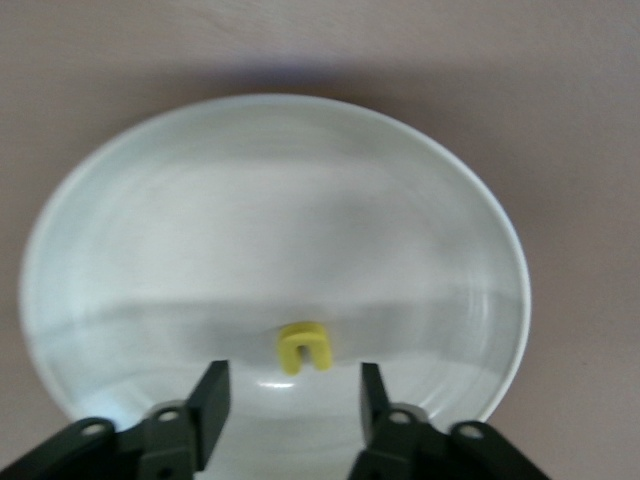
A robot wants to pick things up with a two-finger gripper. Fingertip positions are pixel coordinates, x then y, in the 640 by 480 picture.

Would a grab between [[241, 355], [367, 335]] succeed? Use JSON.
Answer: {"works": true}

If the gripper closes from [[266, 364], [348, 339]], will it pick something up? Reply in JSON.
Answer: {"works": true}

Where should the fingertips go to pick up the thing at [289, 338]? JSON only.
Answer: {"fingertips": [[256, 350], [352, 342]]}

